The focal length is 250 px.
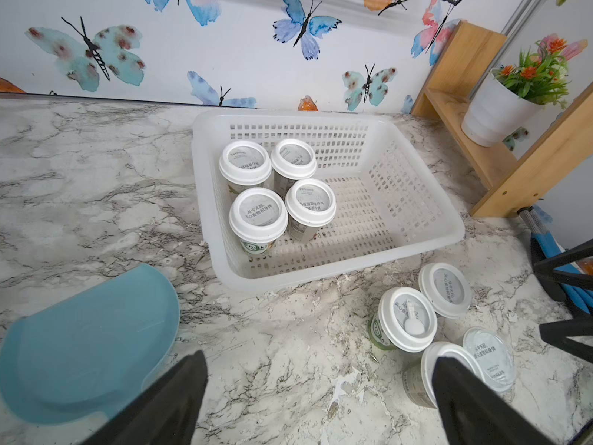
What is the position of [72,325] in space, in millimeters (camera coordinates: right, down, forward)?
(-234, 102, 284)

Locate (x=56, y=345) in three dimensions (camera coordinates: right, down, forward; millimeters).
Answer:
(-240, 116, 272)

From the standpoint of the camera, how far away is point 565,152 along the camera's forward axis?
41.7 centimetres

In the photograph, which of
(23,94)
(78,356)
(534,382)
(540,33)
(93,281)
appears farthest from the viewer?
(540,33)

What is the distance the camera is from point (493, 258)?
46.0cm

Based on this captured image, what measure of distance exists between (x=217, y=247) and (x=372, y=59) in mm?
568

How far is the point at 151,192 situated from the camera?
0.395 metres

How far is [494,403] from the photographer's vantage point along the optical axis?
0.063 metres

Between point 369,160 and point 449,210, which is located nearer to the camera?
point 449,210

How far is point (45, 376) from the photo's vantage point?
0.257 metres

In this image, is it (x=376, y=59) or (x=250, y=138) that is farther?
(x=376, y=59)

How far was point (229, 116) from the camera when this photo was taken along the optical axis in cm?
36.8

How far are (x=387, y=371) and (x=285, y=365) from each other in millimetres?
134

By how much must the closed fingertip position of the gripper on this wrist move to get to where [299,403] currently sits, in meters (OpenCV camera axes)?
(-0.005, 0.140, 0.186)

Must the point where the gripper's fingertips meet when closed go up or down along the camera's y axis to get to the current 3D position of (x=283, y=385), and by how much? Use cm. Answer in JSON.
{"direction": "down", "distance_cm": 12.4}

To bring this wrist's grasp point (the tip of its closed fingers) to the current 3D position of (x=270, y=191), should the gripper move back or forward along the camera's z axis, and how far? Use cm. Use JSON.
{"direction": "forward", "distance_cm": 22.3}

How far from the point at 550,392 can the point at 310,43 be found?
70.8 cm

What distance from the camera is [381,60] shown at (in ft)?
1.933

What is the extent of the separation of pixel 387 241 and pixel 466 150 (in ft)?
1.023

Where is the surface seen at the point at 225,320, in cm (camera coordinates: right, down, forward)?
(-8.5, 11.3, 31.4)

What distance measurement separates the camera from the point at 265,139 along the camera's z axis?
0.409 m

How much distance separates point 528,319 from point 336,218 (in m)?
0.375

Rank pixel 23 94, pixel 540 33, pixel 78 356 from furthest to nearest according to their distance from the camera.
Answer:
pixel 540 33 > pixel 23 94 > pixel 78 356

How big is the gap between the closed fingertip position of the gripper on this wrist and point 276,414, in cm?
22.9

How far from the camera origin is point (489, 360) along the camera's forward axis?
28.0cm

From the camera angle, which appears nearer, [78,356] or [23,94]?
[78,356]

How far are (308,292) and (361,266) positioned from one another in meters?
0.109
